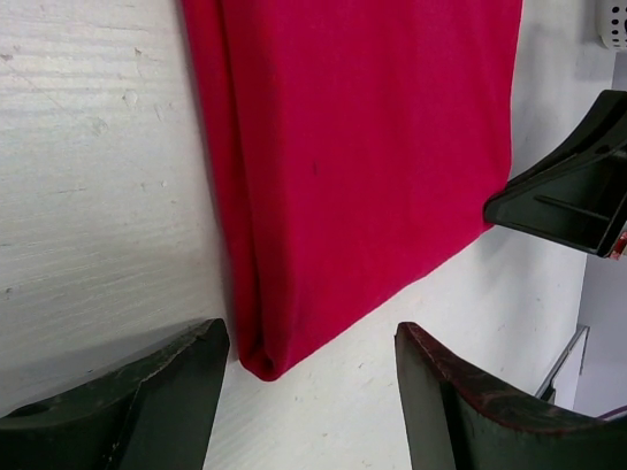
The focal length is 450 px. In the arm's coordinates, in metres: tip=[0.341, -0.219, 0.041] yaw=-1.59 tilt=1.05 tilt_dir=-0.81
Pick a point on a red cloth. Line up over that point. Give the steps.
Red cloth: pixel (357, 115)
Going straight down, the gripper lands at: (292, 326)
Offset right in the picture ≈ 0.043 m
Offset up in the picture ≈ 0.073 m
Picture right, in the arm's axes = (cos(yaw), sin(yaw)) = (cos(-1.59), sin(-1.59)) = (-0.019, -1.000)
Picture up, in the arm's axes = (-sin(yaw), cos(yaw)) = (1.000, -0.019)
Move = offset right · picture right + offset up · picture up = 0.043 · (-0.019, -1.000) + 0.073 · (1.000, -0.019) = (0.072, -0.044) m
Goal = tip + move = (0.341, -0.219) + (0.072, -0.044) = (0.413, -0.263) m
Length of the move = √(0.072² + (-0.044)²) = 0.084 m
Lined up before the move (within 0.02 m)? 0.084 ≥ 0.02, so no
